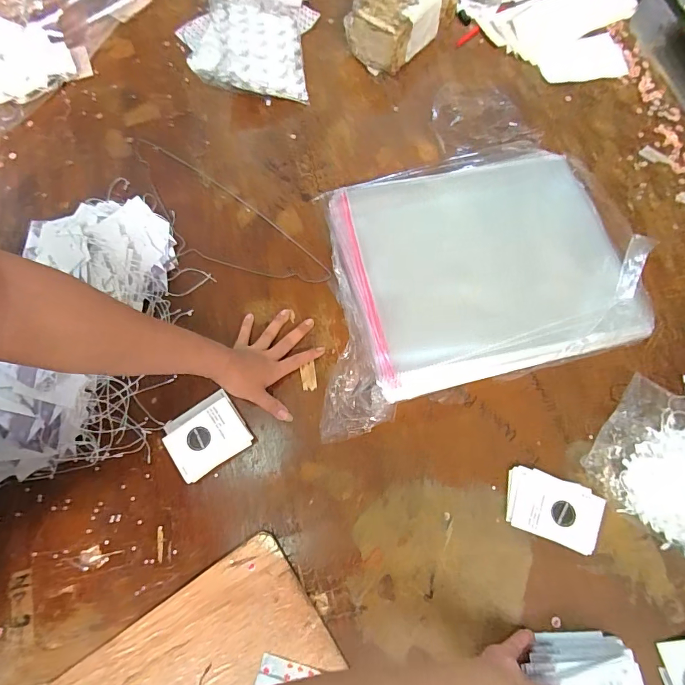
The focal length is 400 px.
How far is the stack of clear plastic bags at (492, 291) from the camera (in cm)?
56.5
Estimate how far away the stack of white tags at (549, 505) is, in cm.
48.7
